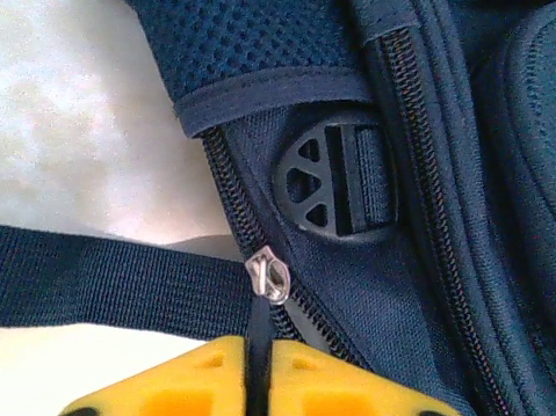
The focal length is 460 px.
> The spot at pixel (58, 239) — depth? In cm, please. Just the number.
12.3
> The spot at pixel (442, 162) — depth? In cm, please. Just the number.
10.1
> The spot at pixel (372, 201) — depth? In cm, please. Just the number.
10.8
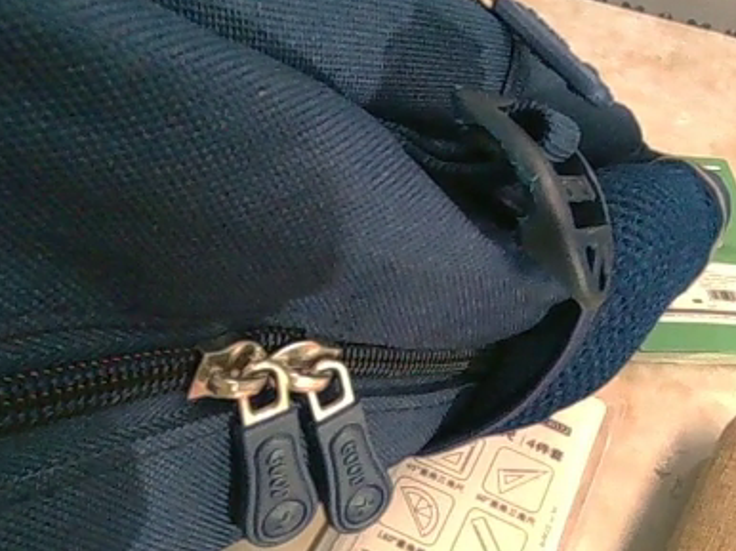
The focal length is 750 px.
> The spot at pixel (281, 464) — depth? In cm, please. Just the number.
12.6
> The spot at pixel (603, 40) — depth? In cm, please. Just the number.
56.5
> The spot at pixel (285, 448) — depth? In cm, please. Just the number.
12.6
